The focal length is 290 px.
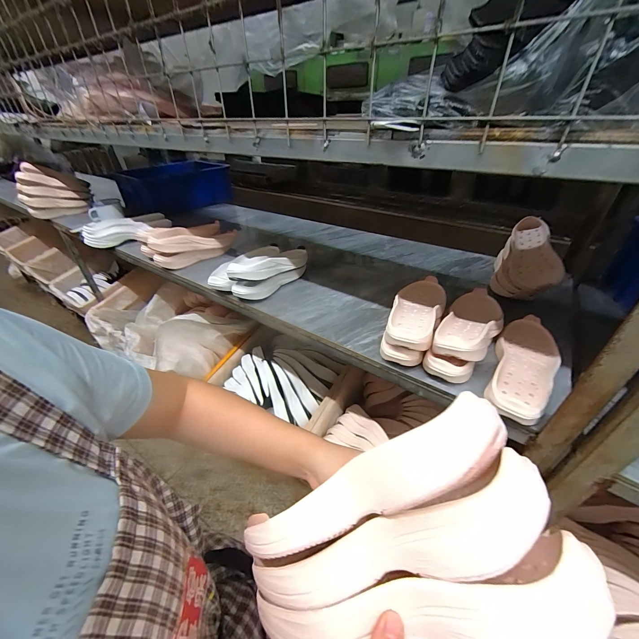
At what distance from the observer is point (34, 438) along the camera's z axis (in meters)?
0.177

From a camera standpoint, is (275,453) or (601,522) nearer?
(275,453)

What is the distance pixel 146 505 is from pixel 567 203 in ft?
7.393

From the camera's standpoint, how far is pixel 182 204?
5.070ft

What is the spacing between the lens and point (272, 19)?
1.031m

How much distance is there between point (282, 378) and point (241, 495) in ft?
1.990

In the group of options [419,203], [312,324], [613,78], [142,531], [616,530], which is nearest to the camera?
[142,531]

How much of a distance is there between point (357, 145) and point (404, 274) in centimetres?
55.7

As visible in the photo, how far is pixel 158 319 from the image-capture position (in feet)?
4.517

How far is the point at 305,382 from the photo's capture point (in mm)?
1082

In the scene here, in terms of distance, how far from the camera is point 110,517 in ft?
0.600

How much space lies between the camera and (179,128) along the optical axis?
23.35 inches

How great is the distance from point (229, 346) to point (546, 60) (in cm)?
118.6

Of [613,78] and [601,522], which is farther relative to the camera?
[601,522]

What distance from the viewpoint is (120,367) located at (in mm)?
285

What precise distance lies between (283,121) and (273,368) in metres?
0.822

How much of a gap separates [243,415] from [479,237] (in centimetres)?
164.0

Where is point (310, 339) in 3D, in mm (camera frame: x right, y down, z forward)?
(-21, 47, 665)

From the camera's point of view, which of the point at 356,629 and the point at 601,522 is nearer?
the point at 356,629

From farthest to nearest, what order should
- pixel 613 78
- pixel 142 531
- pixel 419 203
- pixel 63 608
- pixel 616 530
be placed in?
pixel 419 203 > pixel 616 530 > pixel 613 78 > pixel 142 531 > pixel 63 608

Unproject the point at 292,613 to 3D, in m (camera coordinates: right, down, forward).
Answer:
(-0.022, 0.233, 0.229)

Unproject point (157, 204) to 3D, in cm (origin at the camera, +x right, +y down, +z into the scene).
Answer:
(-84.3, -59.8, 150.3)

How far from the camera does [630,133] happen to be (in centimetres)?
25.0
